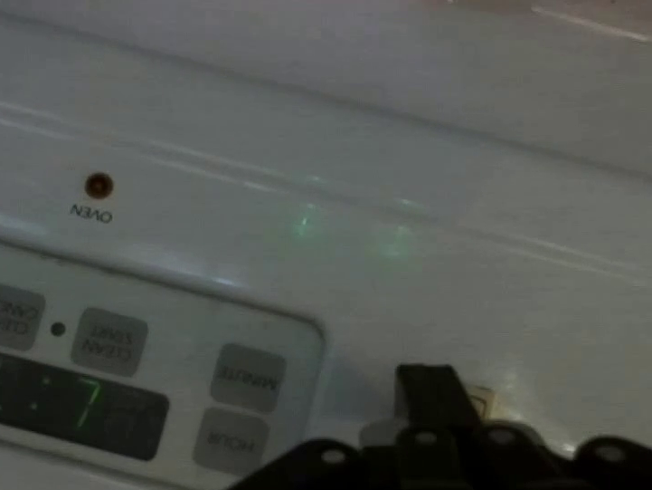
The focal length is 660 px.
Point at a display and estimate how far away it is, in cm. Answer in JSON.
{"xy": [83, 409], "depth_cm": 18.3}
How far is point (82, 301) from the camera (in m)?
0.185
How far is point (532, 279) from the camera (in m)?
0.186
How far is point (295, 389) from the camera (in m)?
0.183
